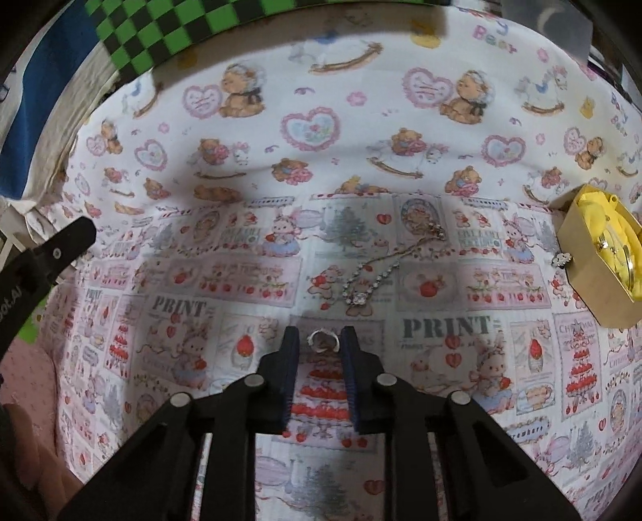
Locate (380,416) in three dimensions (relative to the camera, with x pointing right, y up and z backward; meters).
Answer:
(0.019, -0.045, -0.064)

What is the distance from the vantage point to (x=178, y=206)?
21.3 cm

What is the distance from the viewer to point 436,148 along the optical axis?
0.439 feet

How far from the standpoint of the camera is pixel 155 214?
8.98 inches

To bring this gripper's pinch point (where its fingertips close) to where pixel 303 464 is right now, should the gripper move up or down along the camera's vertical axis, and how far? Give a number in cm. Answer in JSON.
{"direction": "down", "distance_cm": 6.4}

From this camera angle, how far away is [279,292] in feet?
0.494

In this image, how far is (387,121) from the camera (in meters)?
0.123

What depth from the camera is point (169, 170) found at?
0.542 ft

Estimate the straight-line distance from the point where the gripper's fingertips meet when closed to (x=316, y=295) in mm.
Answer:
27

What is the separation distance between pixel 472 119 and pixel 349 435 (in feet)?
0.632

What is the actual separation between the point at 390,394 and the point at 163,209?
26.4cm

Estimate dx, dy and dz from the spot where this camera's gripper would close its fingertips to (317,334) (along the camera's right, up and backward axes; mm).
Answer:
(-2, 2, -2)

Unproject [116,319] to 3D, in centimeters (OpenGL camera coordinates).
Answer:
(-18.6, -4.5, -16.6)

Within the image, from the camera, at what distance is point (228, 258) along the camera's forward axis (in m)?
0.170

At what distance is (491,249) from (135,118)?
0.275 m

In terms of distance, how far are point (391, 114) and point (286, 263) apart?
0.379ft

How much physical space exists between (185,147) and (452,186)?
20.3cm

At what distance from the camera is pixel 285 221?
0.179 m

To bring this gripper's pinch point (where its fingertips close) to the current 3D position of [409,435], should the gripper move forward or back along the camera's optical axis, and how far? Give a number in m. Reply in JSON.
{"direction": "back", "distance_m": 0.078}

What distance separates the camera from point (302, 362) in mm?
127

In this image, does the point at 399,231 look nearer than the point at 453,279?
No

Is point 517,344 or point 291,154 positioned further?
point 291,154

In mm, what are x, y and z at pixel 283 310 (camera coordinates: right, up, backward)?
(-21, -24, -144)

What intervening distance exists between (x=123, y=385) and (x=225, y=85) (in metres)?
0.223
